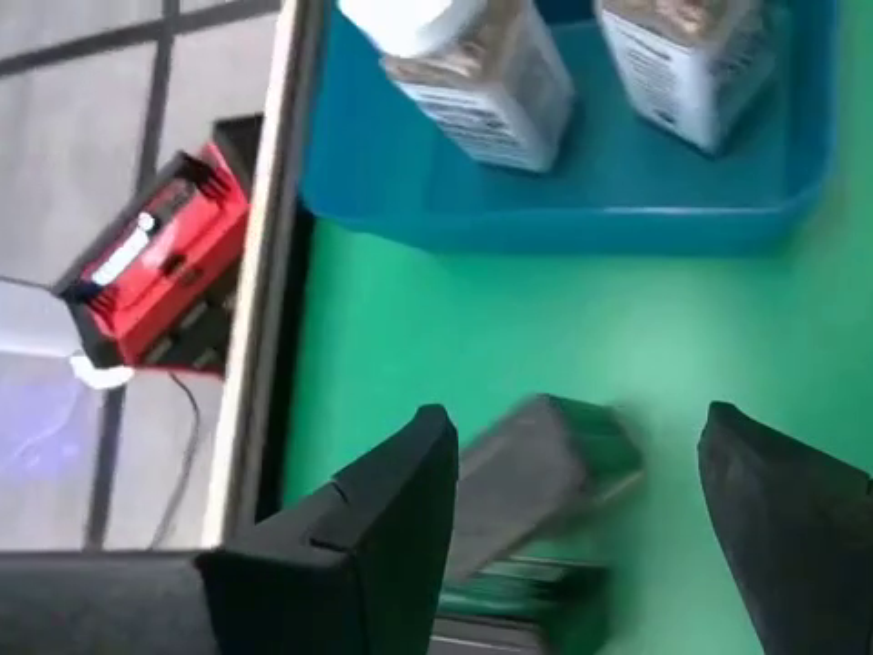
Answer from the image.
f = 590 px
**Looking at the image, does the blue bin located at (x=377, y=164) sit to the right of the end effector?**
Nope

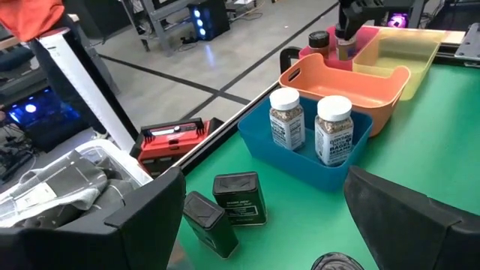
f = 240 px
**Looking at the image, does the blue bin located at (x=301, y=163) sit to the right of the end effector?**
Yep

